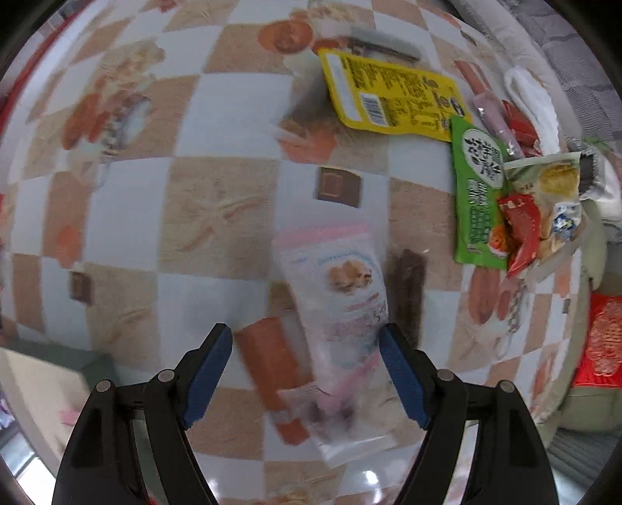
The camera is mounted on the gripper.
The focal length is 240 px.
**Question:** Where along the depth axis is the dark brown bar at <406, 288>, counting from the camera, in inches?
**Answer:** ~5.0 inches.

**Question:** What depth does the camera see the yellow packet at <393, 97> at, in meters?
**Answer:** ~0.120 meters.

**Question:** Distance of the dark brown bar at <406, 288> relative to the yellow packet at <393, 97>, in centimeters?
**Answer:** ~12.2 centimeters.

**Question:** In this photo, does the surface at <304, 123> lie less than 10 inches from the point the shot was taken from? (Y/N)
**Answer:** Y.

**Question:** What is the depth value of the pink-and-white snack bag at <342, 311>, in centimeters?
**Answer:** ~11.1 centimeters.

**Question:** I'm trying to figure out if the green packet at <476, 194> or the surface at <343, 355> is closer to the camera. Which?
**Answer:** The surface at <343, 355>.

